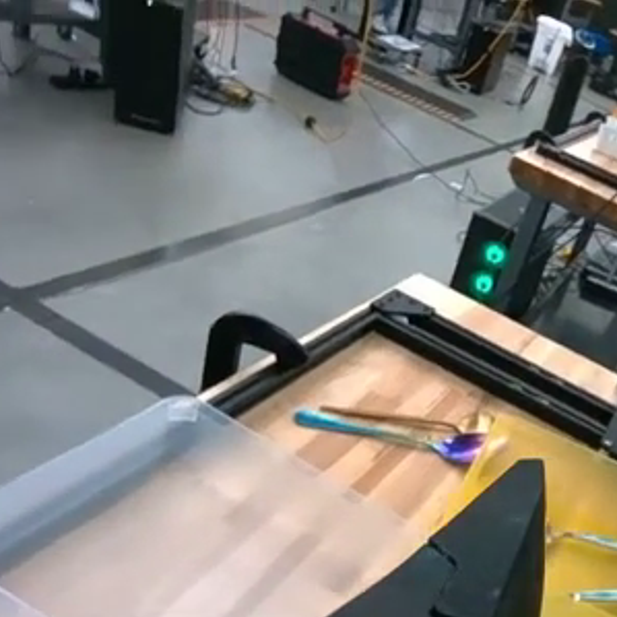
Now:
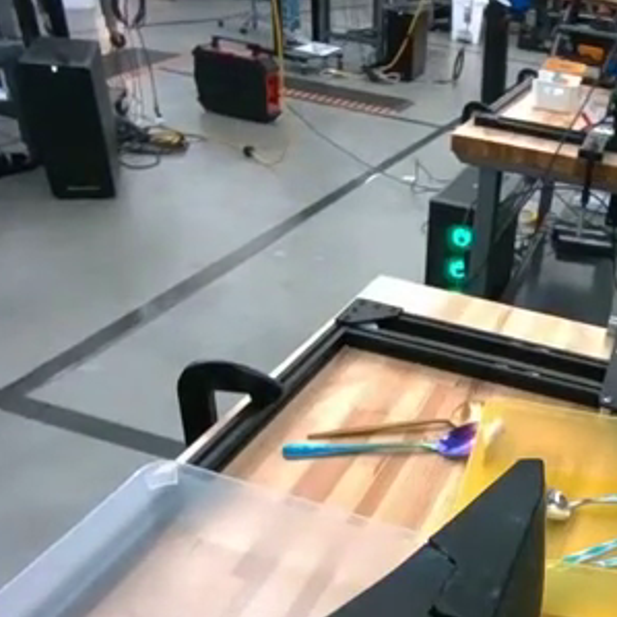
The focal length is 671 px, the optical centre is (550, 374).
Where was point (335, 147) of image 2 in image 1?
[393, 139]
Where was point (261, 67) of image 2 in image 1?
[341, 46]
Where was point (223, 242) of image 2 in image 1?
[265, 202]
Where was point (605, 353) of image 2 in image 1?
[615, 399]
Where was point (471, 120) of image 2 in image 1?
[533, 148]
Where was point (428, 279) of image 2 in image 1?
[453, 286]
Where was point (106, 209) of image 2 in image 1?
[160, 144]
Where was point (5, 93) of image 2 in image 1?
[94, 12]
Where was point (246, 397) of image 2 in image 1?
[271, 356]
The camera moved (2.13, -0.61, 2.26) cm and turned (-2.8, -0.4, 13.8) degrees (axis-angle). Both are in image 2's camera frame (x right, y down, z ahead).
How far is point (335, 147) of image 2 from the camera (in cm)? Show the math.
Same point in image 1: (393, 139)
Lens distortion: small
With the camera's turn undone = (393, 139) rotated by (2.8, 0.4, -13.8) degrees = (339, 147)
Shift in x = 339 − 335 = 4 px, too small to triangulate
Depth ≈ 411.9 cm
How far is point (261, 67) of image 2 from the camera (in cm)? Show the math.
Same point in image 1: (341, 46)
Lens distortion: small
With the camera's turn undone = (341, 46) rotated by (2.8, 0.4, -13.8) degrees = (264, 66)
Shift in x = 264 − 261 = 3 px, too small to triangulate
Depth ≈ 407.8 cm
